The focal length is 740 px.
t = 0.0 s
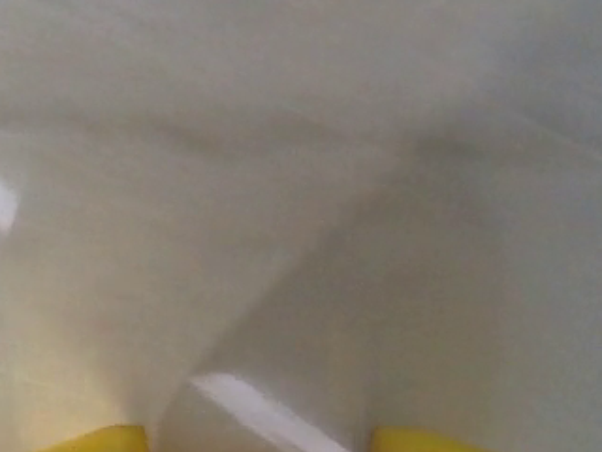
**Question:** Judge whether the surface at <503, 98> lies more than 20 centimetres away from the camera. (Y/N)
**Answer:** N

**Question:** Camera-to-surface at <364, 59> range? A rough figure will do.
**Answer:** Looking through the camera, the surface at <364, 59> is about 8 centimetres away.

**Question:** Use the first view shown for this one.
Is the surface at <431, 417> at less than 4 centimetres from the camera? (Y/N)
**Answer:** N

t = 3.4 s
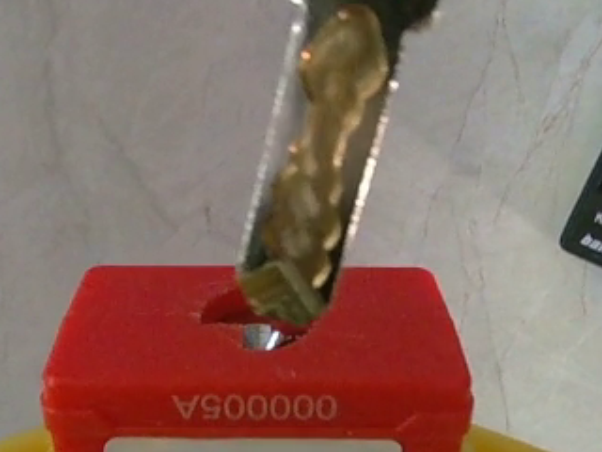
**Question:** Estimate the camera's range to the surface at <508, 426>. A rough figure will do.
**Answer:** Looking through the camera, the surface at <508, 426> is about 27 centimetres away.

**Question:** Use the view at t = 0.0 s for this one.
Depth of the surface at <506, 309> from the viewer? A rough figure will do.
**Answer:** From where the picture was taken, the surface at <506, 309> is about 9 centimetres away.

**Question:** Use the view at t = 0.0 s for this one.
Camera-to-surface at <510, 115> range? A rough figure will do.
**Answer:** The surface at <510, 115> is at a depth of 8 centimetres.

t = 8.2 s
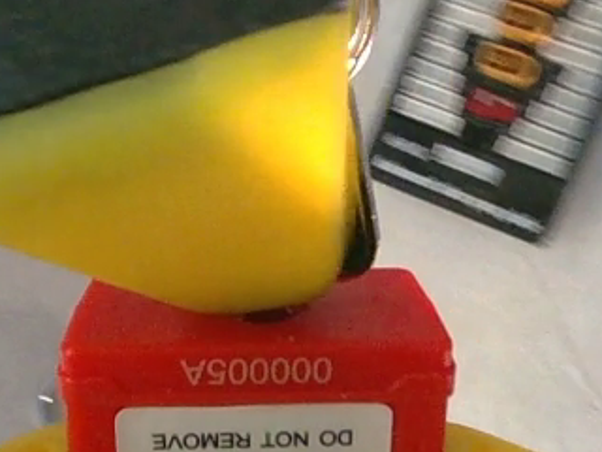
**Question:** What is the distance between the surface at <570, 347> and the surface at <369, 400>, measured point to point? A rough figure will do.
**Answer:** The segment joining the surface at <570, 347> and the surface at <369, 400> has a length of 21 centimetres.

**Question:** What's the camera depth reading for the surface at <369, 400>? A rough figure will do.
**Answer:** The surface at <369, 400> has a depth from the camera of 7 centimetres.

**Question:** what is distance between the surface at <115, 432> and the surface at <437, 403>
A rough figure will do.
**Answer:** The vector from the surface at <115, 432> to the surface at <437, 403> has a length of 3 centimetres.

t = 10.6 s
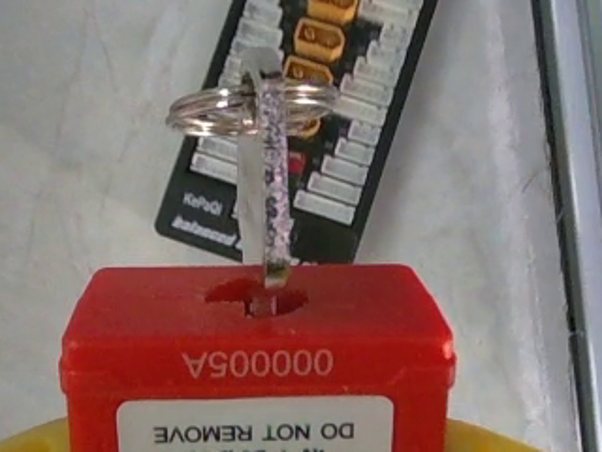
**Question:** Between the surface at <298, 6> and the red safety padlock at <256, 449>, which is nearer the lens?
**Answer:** In the depth comparison of the red safety padlock at <256, 449> and the surface at <298, 6>, the closer one is the red safety padlock at <256, 449>.

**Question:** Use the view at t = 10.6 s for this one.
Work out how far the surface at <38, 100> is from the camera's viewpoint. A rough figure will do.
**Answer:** The distance from the camera to the surface at <38, 100> is 26 centimetres.

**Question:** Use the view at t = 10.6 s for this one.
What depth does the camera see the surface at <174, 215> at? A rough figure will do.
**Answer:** The surface at <174, 215> is at a depth of 25 centimetres.

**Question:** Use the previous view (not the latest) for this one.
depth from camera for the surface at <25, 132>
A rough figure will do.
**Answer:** The surface at <25, 132> sits 4 centimetres from the camera.

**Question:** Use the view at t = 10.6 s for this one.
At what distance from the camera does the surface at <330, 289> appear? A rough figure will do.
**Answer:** Judging by eye, the surface at <330, 289> is 8 centimetres from the camera.

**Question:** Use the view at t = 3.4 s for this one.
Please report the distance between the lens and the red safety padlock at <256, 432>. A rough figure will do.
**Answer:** In camera coordinates, the red safety padlock at <256, 432> has a depth of 7 centimetres.

